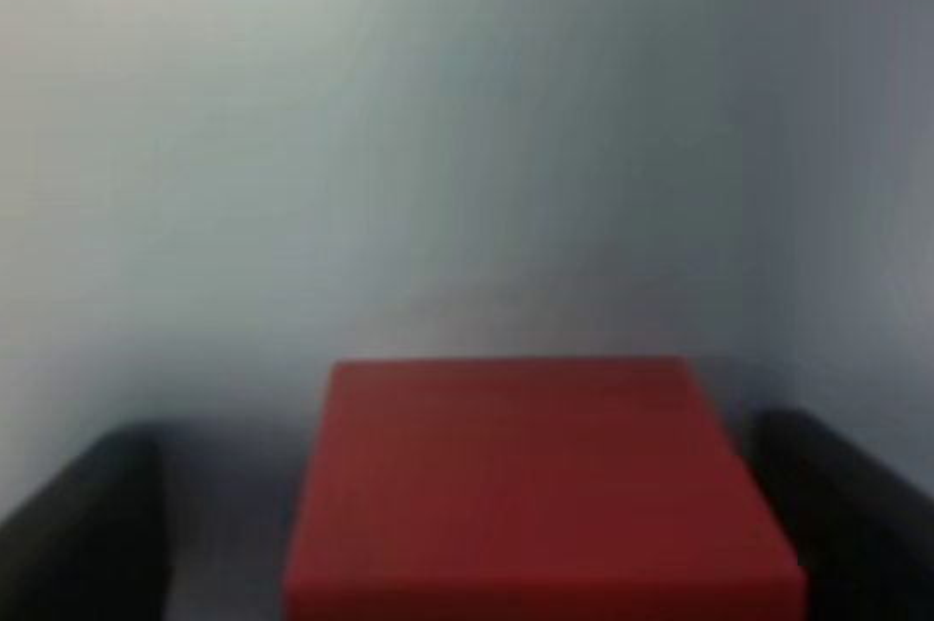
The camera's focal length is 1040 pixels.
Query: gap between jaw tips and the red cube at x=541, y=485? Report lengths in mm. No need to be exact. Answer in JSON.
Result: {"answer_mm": 26}
